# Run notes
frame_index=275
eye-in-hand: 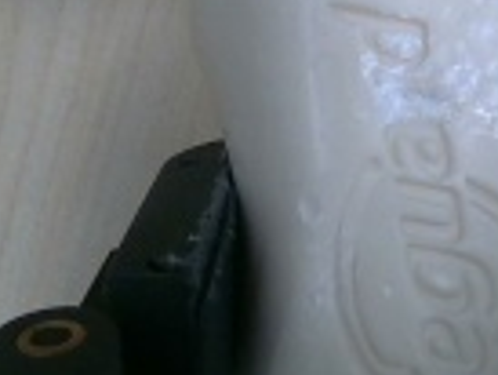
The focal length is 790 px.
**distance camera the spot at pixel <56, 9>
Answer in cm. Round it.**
15 cm.

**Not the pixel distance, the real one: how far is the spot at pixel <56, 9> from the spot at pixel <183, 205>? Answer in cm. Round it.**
8 cm.

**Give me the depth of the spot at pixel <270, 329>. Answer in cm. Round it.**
8 cm.

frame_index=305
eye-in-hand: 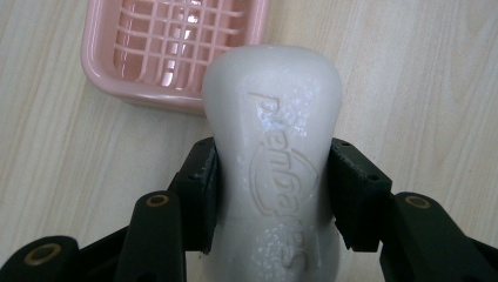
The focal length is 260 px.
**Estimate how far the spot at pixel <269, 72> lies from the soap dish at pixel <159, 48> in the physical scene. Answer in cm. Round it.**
9 cm.

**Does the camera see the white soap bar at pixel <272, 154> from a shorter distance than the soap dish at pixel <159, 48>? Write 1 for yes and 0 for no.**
1

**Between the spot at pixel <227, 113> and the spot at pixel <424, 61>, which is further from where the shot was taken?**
The spot at pixel <424, 61>.

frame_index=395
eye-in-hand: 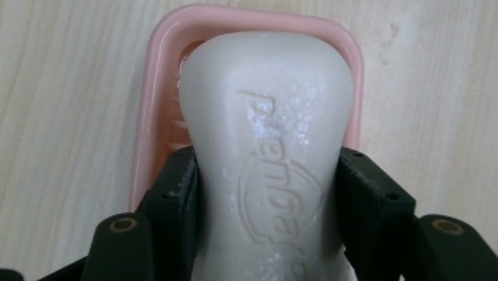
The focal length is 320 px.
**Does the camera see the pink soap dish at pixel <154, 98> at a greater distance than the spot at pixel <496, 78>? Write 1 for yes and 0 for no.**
0

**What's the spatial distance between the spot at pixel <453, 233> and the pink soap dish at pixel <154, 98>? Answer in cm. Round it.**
10 cm.

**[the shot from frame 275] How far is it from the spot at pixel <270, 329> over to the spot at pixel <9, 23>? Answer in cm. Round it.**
9 cm.

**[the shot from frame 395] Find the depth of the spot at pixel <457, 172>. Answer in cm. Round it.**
16 cm.

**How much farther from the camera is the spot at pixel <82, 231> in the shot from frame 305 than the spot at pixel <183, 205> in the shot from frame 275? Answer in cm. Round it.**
7 cm.

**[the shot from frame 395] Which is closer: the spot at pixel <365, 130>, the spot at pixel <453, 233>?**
The spot at pixel <453, 233>.

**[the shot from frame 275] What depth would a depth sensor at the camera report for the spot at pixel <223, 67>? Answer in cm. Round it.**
9 cm.

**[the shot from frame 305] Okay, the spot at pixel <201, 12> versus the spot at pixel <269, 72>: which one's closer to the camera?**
The spot at pixel <269, 72>.

